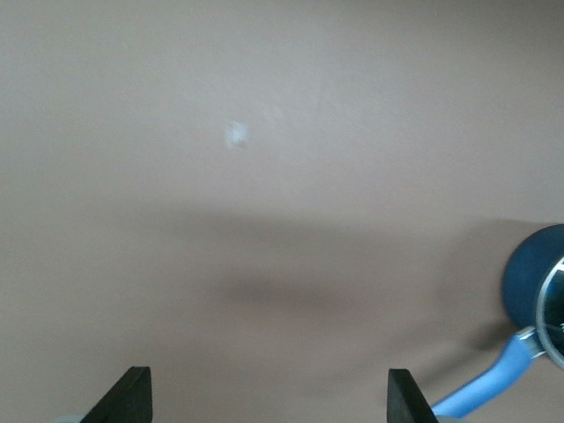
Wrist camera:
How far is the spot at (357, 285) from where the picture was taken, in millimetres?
504

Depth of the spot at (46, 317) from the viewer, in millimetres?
513

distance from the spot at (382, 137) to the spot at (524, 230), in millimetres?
218

